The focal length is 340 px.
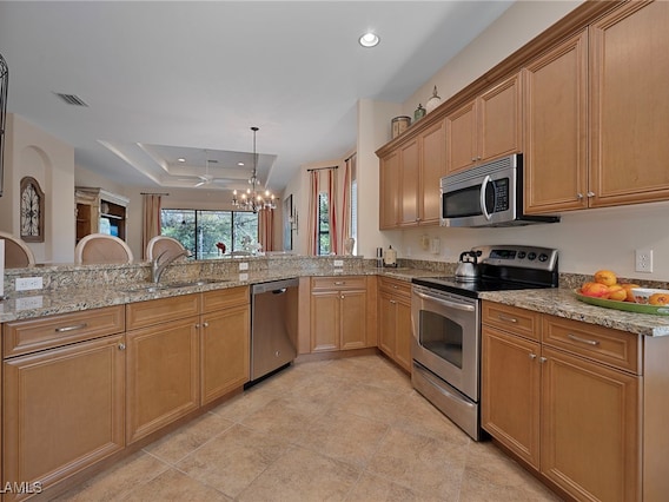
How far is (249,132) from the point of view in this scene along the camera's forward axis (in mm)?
4884

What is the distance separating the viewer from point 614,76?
4.90ft

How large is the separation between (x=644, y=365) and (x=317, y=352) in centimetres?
261

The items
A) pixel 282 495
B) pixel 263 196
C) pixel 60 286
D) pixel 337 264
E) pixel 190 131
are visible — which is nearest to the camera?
pixel 282 495

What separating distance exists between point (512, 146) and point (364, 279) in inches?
73.1

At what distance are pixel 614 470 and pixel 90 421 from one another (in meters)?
2.28

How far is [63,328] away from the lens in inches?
60.5

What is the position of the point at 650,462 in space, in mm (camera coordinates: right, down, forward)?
(1131, 755, 1186)

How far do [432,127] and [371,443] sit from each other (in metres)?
2.48

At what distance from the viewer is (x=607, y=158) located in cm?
153

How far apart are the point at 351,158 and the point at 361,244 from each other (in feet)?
8.14

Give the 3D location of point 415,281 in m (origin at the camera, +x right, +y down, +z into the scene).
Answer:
(0.63, 0.24, 2.62)

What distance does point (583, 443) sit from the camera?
53.9 inches

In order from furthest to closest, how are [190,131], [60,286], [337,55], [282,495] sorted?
[190,131] > [337,55] > [60,286] > [282,495]

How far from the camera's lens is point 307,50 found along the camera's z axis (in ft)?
9.22

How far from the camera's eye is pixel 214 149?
5756 mm

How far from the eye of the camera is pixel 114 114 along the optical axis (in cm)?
421

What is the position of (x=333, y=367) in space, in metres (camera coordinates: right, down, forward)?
(0.00, 1.11, 3.22)

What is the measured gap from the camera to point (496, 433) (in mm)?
1843

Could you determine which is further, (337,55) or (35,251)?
(35,251)

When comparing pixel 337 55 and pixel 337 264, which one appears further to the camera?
pixel 337 264

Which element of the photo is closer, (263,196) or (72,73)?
(72,73)

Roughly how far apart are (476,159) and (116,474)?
2851 millimetres
